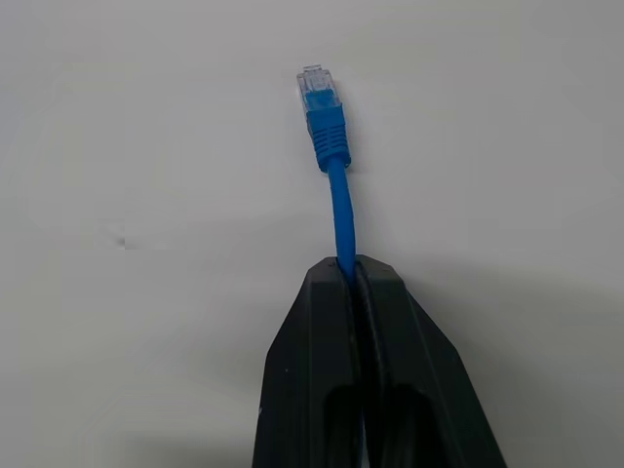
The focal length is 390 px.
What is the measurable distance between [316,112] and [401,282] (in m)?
0.06

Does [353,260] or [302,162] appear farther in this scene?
[302,162]

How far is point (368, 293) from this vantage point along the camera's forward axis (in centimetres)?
7.5

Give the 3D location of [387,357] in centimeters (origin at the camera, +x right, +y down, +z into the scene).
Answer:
(1.3, 1.9, 6.3)

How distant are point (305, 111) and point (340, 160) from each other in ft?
0.06

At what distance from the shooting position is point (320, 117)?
0.346 feet

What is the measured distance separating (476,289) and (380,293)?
40mm

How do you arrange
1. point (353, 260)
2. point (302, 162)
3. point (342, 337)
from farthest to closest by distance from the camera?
point (302, 162)
point (353, 260)
point (342, 337)

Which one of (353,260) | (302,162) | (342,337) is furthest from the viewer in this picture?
(302,162)

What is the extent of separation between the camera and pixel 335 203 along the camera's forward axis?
3.78 inches

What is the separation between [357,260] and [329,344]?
2.8cm

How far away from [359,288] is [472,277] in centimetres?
3.8

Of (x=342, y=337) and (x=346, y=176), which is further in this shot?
(x=346, y=176)

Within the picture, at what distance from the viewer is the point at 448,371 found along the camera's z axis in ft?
0.20

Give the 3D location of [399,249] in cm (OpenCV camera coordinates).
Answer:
(2.5, 0.3, 10.5)

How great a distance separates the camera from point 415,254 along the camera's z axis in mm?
104

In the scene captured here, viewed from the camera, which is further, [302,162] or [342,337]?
[302,162]

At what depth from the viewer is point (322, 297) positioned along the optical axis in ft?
0.24

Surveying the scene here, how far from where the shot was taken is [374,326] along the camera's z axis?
0.07m

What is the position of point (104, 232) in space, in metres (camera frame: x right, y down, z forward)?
(-0.063, -0.002, 0.117)

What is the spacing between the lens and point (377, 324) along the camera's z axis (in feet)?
0.22

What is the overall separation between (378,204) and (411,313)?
4.6cm

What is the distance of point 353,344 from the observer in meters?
0.07
